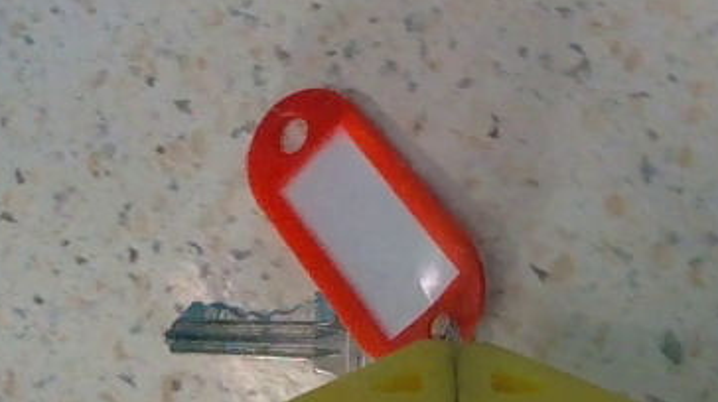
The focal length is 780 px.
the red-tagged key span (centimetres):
4.4
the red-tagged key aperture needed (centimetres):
2.3
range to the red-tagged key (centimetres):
11.4
